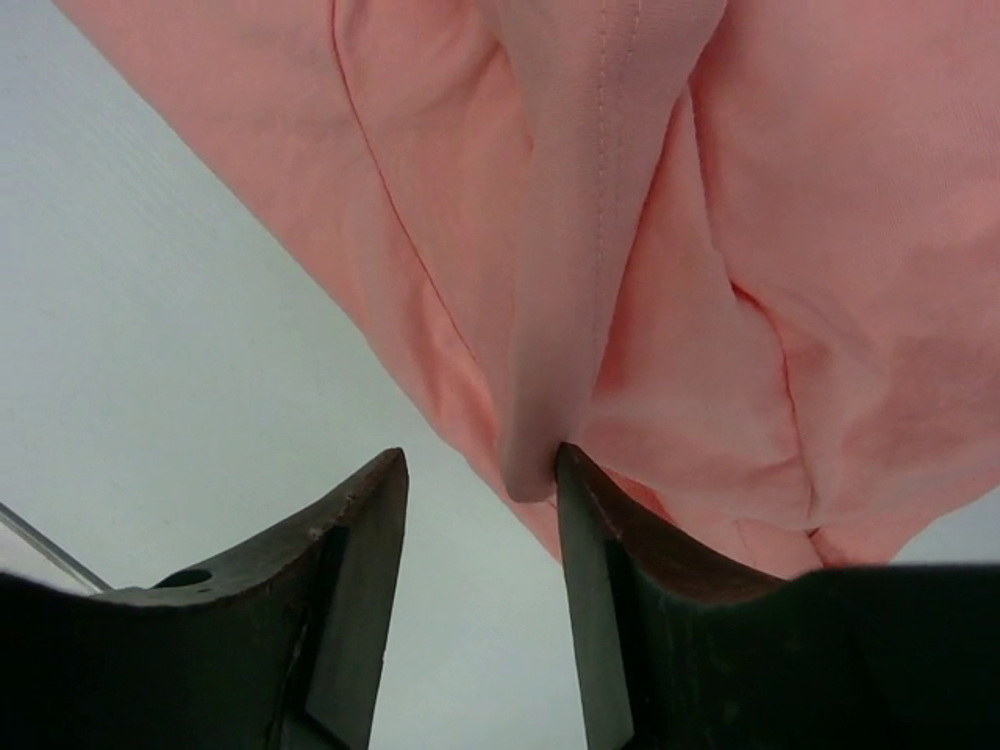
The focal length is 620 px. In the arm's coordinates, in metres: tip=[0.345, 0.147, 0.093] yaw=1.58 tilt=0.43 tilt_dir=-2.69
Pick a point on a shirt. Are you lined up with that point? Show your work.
Shirt: pixel (539, 439)
Spot straight below the gripper: (495, 422)
Error right in the picture: about 0.012 m
Error up in the picture: about -0.003 m
Picture right, in the arm's axes = (cos(yaw), sin(yaw)) = (cos(1.58), sin(1.58)) = (-0.009, 1.000)
Picture up, in the arm's axes = (-sin(yaw), cos(yaw)) = (-1.000, -0.009)
Move = error right * picture right + error up * picture up = 0.012 * (-0.009, 1.000) + (-0.003) * (-1.000, -0.009) = (0.003, 0.012) m
Target = tip + move = (0.345, 0.147) + (0.003, 0.012) = (0.348, 0.159) m
Length of the move = sqrt(0.003^2 + 0.012^2) = 0.012 m
Lined up (within 0.02 m)? 0.012 < 0.02, so yes
